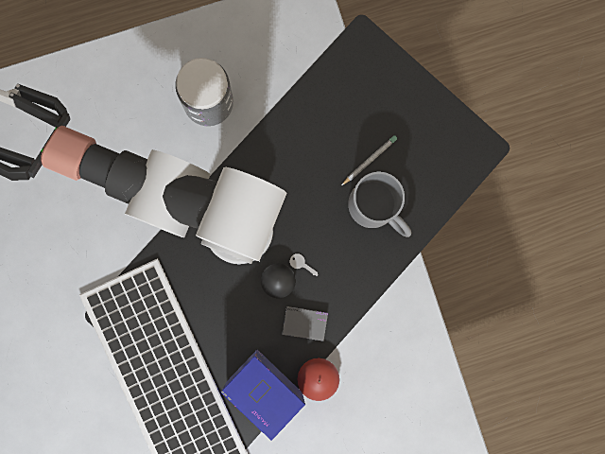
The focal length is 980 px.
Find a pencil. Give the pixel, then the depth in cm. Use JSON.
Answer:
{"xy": [371, 159], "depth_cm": 153.0}

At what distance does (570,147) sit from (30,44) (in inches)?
48.72

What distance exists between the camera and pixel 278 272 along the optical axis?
4.825ft

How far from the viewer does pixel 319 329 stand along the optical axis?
4.908 feet

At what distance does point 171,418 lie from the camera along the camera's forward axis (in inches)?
58.46

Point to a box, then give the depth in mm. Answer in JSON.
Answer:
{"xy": [264, 394], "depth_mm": 1338}

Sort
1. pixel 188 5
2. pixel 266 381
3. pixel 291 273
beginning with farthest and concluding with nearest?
pixel 188 5
pixel 291 273
pixel 266 381

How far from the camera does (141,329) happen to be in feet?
4.908

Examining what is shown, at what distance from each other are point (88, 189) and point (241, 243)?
505mm

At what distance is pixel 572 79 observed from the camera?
2.230 metres

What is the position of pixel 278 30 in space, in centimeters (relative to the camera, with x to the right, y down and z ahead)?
(-3.8, -31.0, 155.0)

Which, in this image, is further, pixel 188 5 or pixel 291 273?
pixel 188 5

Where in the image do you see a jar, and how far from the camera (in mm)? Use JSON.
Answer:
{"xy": [204, 92], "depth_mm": 1395}

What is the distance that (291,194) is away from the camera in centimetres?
153.1

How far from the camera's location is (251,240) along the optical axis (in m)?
1.105

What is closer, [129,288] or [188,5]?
[129,288]

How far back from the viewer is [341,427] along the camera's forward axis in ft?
4.949

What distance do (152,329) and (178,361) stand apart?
6.2cm

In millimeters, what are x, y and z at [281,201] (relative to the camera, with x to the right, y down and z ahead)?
(-25, -29, 1132)

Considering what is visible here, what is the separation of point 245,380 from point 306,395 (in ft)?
0.526
